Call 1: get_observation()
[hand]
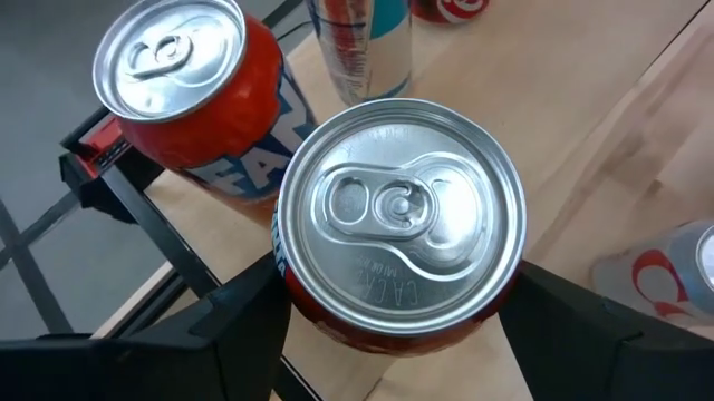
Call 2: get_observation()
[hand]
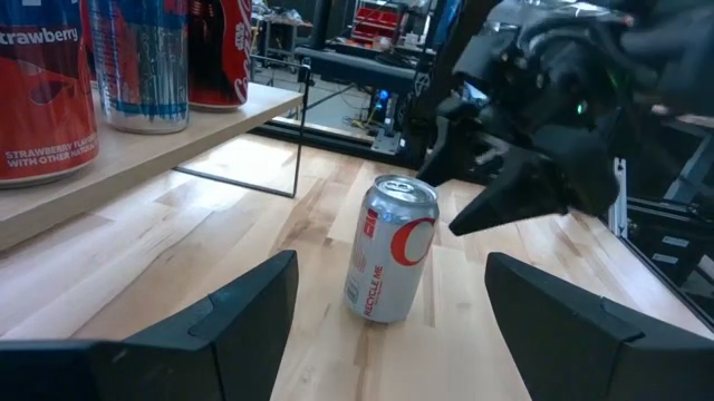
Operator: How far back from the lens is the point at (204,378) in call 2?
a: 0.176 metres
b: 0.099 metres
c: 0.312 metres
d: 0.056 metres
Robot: d
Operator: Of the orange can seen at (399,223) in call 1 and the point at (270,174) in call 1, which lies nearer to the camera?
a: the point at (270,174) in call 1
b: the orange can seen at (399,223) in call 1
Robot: b
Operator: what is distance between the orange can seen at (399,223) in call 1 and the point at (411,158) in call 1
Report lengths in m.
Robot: 0.017 metres
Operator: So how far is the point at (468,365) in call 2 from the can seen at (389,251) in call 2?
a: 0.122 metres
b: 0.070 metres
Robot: a
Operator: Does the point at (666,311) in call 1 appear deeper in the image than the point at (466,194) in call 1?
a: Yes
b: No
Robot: a
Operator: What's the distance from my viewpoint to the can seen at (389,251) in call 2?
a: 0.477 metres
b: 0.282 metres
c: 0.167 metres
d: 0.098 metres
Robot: b
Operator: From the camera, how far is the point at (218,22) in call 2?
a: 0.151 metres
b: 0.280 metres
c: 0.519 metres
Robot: b
